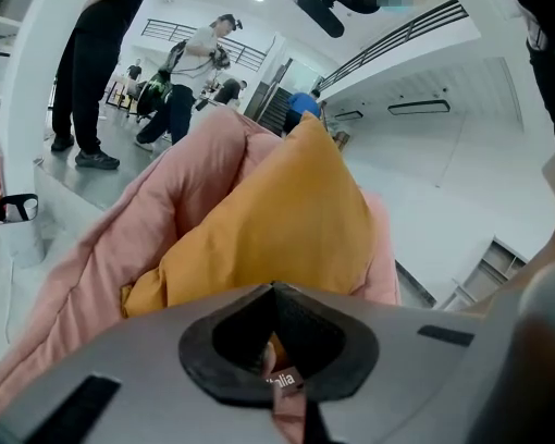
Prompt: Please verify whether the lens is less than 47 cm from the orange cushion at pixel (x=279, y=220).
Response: yep

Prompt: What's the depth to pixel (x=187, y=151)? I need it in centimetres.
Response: Approximately 28 cm.

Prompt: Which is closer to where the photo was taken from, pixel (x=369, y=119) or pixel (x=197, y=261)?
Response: Going with pixel (x=197, y=261).

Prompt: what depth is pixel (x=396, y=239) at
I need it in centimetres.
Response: Close to 224 cm.

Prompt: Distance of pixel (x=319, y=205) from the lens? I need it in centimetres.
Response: Somewhere near 26 cm.

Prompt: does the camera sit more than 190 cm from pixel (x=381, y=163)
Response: yep

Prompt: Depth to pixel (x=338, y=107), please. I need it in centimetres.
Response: 365 cm.

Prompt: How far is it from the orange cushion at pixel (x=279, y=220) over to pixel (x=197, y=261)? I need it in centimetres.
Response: Just about 12 cm.

